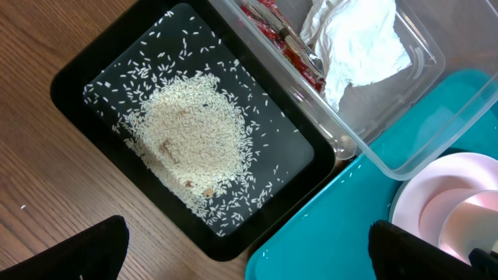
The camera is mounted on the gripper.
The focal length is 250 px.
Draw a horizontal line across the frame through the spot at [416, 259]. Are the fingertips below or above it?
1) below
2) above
2
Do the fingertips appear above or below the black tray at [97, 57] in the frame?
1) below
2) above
1
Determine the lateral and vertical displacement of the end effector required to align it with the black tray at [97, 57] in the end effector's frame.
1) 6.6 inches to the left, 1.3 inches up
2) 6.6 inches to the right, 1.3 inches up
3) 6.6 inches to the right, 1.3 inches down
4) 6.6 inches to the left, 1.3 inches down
1
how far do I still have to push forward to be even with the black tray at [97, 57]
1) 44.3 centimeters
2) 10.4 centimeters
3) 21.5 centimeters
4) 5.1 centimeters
3
